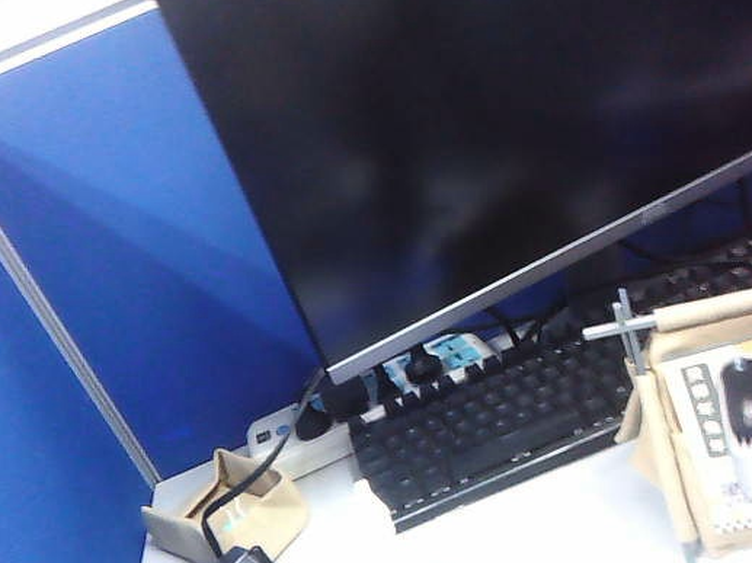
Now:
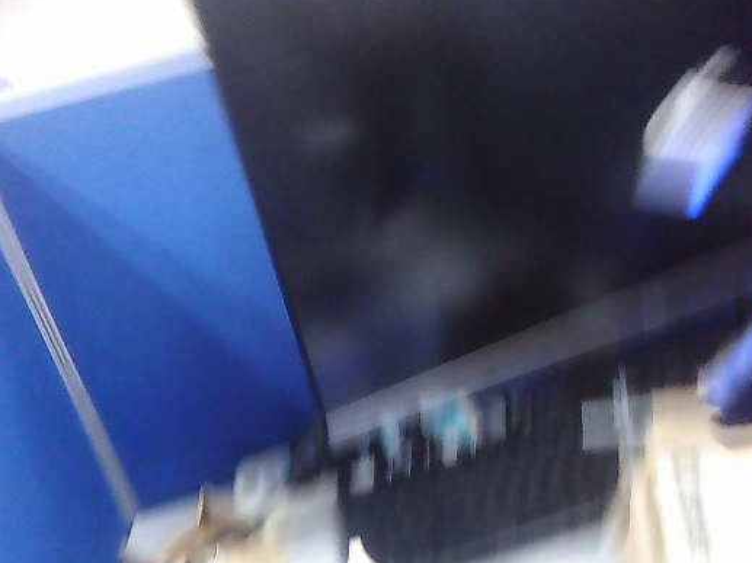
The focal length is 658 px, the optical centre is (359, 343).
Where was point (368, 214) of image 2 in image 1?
[350, 151]
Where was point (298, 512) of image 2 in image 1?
[314, 464]
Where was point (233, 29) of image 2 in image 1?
out of view
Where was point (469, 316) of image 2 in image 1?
[465, 248]
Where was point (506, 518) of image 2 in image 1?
[522, 450]
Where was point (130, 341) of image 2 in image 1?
[124, 310]
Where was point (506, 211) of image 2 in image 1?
[495, 133]
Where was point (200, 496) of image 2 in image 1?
[215, 458]
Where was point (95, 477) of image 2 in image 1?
[108, 450]
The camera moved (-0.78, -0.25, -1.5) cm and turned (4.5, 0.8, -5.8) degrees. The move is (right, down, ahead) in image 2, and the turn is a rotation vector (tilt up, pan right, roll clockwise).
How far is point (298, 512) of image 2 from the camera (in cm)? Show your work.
Same point in image 1: (314, 464)
Lens distortion: small
Without the rotation = (314, 464) rotated by (-4.5, -0.8, 5.8) degrees = (289, 513)
Parallax in x = 289 - 298 = -9 px, too small to triangulate
Estimated depth ≈ 65.7 cm
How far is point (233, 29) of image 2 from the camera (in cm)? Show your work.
Same point in image 1: out of view, so can't triangulate
Estimated depth ≈ 42.4 cm
